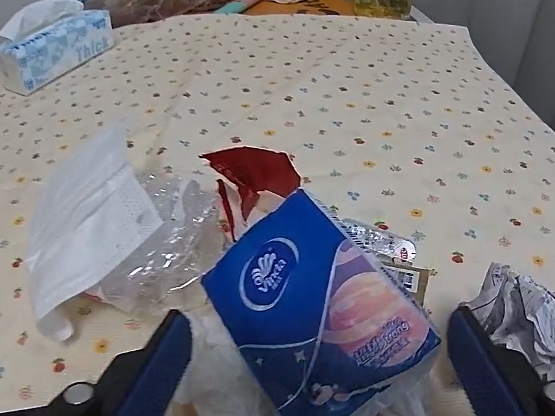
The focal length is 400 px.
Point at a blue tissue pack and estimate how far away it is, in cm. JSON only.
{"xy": [329, 336], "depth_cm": 11.5}
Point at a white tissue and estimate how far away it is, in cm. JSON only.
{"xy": [92, 213], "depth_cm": 16.1}
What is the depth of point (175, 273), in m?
0.151
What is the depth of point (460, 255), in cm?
20.8
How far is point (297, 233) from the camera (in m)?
0.133
